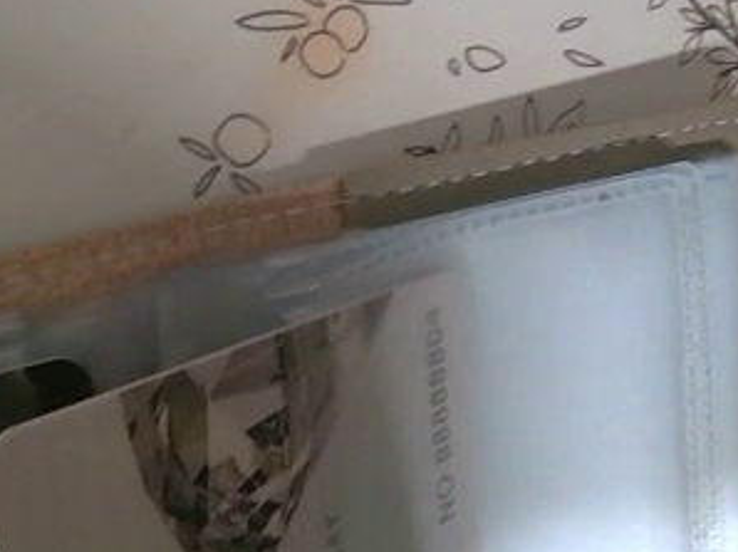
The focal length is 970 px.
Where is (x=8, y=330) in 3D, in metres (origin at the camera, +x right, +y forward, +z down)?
(-0.035, 0.092, 0.005)

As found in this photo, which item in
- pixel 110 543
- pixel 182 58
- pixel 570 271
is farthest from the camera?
pixel 570 271

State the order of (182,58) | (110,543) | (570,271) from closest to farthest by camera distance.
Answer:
(110,543) → (182,58) → (570,271)

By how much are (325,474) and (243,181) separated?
0.032 metres

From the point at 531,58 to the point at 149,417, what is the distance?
0.211 ft

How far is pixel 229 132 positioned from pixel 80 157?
16 mm

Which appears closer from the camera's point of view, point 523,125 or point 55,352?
point 55,352

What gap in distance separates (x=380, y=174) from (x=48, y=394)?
0.142 ft

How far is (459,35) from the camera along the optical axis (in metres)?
0.111

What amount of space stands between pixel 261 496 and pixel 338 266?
2.7 cm

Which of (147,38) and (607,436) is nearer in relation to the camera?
(147,38)

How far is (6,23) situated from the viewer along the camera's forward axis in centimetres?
8.9

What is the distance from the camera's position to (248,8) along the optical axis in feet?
0.325

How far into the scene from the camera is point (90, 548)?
0.075 meters

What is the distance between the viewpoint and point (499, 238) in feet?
0.369

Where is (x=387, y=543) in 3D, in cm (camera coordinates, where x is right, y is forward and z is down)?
(0.2, 10.1, 2.8)

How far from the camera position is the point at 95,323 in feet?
0.312

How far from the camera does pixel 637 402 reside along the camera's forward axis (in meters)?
0.126

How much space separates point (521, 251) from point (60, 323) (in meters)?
0.053

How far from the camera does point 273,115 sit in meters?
0.102

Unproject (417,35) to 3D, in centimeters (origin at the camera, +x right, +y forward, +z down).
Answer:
(0.5, 10.8, -2.7)

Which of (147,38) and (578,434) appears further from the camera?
(578,434)

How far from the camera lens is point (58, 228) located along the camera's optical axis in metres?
0.094
